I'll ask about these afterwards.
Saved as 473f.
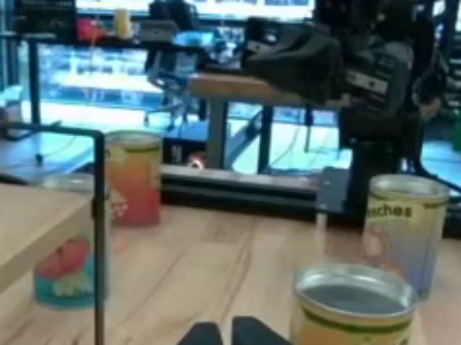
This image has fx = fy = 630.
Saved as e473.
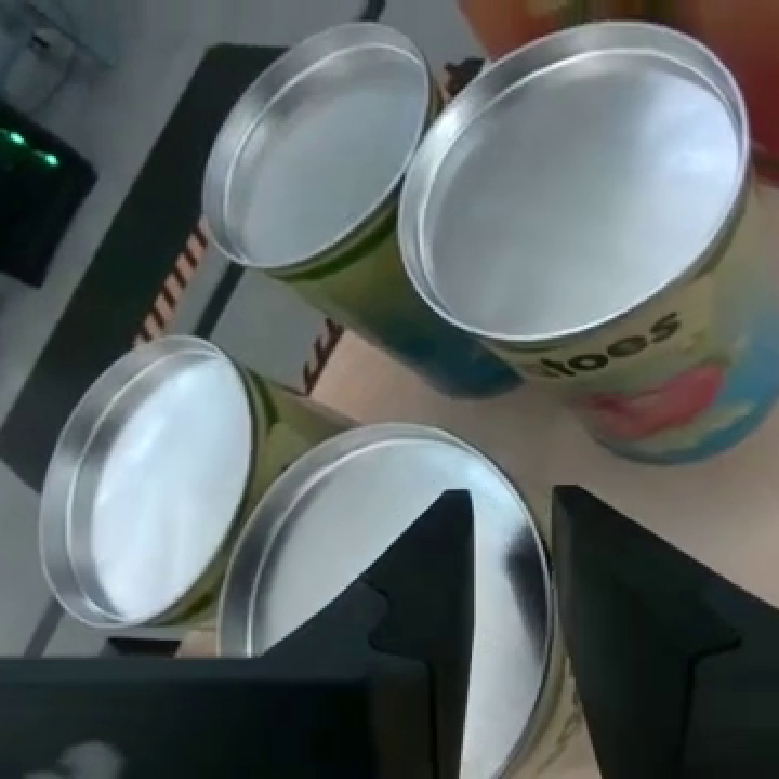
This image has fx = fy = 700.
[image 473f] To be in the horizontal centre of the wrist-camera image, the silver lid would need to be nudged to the left.
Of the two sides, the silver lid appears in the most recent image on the right.
